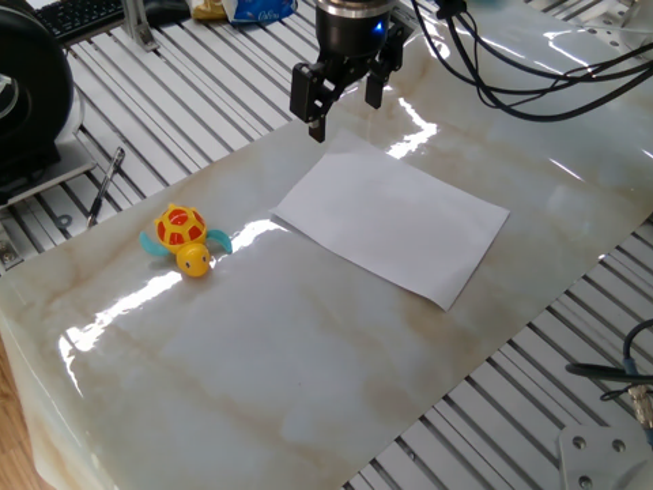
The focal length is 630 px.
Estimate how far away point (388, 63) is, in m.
0.734
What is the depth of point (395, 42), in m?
0.702
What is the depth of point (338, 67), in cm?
66.1
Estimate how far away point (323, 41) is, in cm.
64.2
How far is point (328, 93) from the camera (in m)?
0.677
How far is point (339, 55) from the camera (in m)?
0.651
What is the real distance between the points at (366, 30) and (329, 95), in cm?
8.4
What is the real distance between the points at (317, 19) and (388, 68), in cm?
12.7
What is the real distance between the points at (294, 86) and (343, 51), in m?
0.065
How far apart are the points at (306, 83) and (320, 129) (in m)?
0.075
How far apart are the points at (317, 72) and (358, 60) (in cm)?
6.0
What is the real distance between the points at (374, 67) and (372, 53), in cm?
1.6
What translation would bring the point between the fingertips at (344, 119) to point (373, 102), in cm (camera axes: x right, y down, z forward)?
3.5, -2.3, 1.4
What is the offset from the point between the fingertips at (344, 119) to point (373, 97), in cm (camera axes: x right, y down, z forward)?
3.5, -2.8, 0.8
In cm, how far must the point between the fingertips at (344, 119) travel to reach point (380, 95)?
5.0
